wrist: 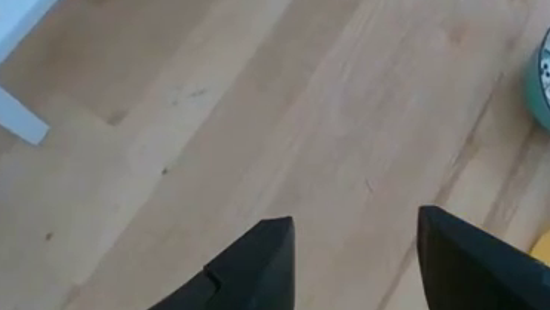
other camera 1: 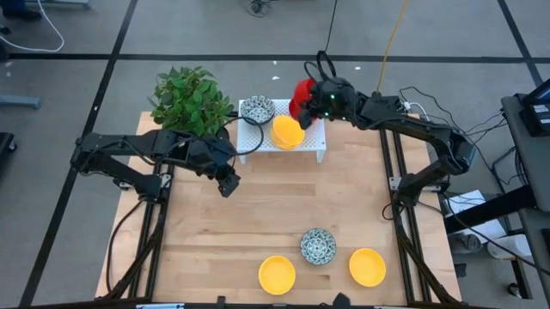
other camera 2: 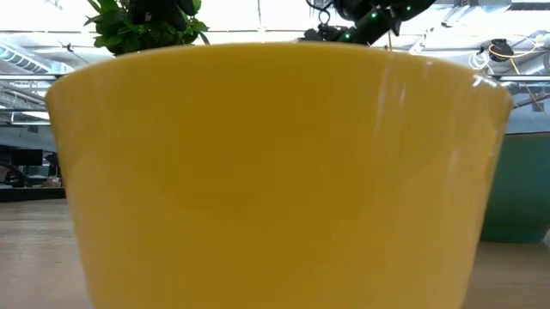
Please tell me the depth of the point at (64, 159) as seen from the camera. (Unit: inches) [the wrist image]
13.1in
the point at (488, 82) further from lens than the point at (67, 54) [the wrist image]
yes
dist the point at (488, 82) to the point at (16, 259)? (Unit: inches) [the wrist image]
15.2in
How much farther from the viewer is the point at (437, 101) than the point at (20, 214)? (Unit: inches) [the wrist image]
2.9in
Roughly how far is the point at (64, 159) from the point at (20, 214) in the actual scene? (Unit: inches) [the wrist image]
1.7in
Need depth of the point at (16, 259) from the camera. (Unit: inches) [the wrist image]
12.6in
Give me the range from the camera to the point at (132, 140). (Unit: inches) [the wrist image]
13.5in
